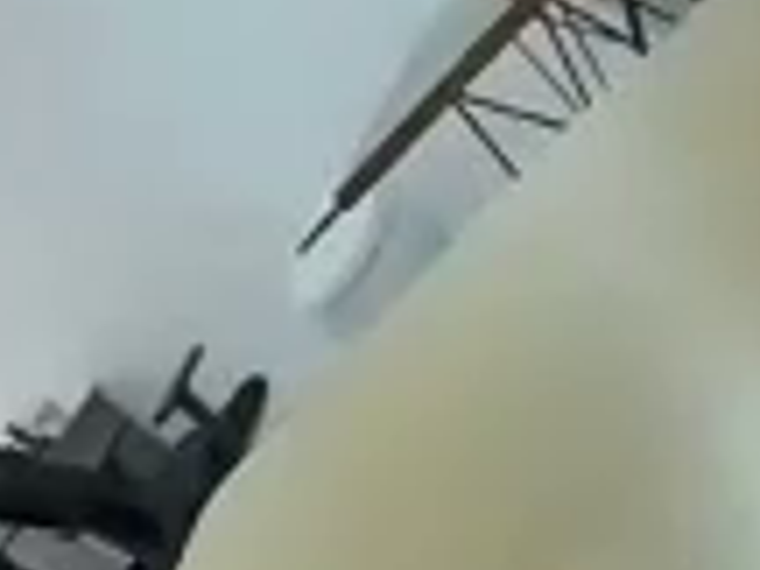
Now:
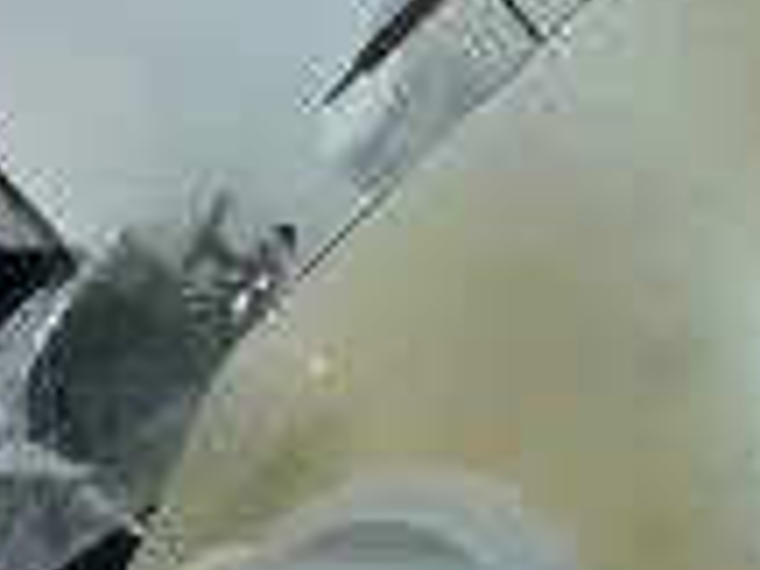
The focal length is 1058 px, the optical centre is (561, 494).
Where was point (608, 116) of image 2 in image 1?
[611, 221]
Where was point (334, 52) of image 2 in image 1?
[308, 199]
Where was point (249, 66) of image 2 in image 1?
[221, 221]
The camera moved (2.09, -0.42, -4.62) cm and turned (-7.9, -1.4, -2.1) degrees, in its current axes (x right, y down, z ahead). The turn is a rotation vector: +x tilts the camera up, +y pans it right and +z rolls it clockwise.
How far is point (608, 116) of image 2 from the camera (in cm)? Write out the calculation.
Same point in image 1: (611, 221)
Lens distortion: too large to triangulate
Depth: about 39.6 cm
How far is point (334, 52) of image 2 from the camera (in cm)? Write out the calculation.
Same point in image 1: (308, 199)
Lens distortion: too large to triangulate
Depth: about 338.6 cm
